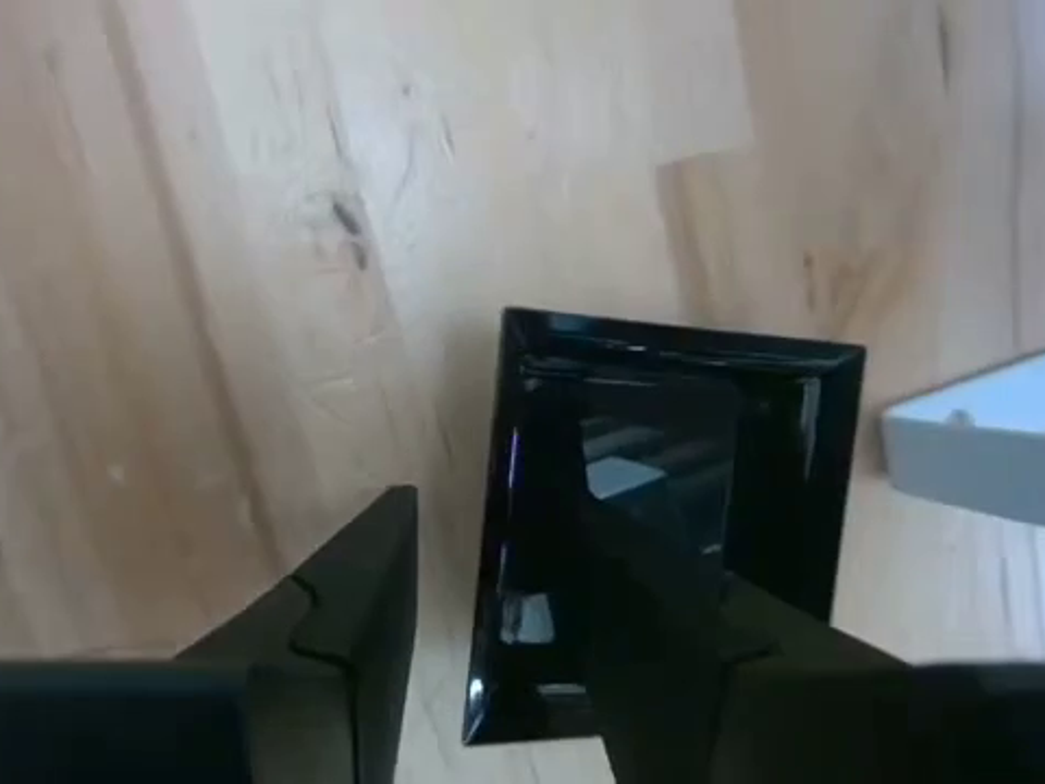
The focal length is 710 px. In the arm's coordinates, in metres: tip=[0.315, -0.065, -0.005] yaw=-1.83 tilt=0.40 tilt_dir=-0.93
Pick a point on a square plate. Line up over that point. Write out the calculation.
Square plate: pixel (669, 512)
Going straight down, the gripper lands at: (489, 516)
Offset right in the image ≈ 0.025 m
Offset up in the image ≈ 0.002 m
Image right, in the arm's axes = (cos(yaw), sin(yaw)) = (cos(-1.83), sin(-1.83)) = (-0.256, -0.967)
Image up, in the arm's axes = (-sin(yaw), cos(yaw)) = (0.967, -0.256)
Move = offset right × image right + offset up × image up = 0.025 × (-0.256, -0.967) + 0.002 × (0.967, -0.256) = (-0.004, -0.025) m
Goal = tip + move = (0.315, -0.065) + (-0.004, -0.025) = (0.311, -0.090) m
Distance to move = √((-0.004)² + (-0.025)²) = 0.025 m
Already lined up (within 0.02 m)? 0.025 ≥ 0.02, so no
